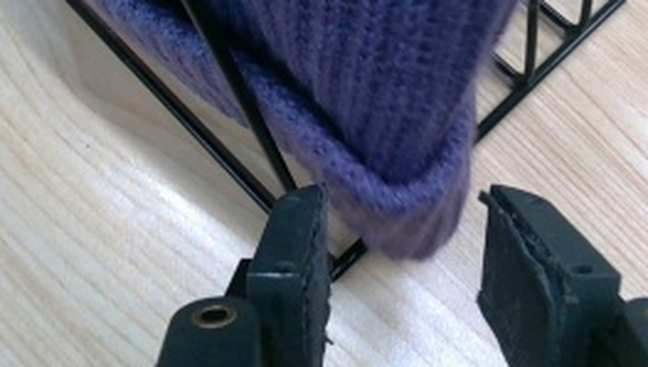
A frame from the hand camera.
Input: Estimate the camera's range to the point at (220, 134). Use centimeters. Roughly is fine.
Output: 17 cm.
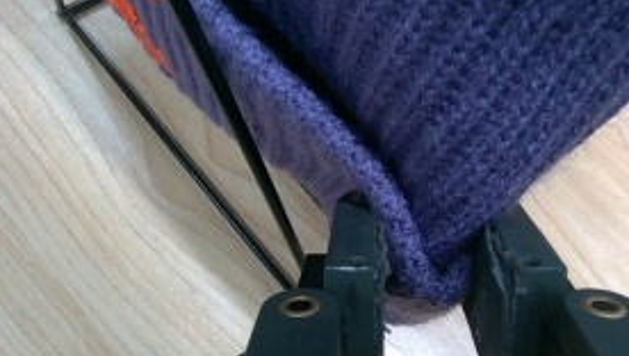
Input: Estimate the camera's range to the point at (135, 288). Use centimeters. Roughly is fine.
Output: 19 cm.
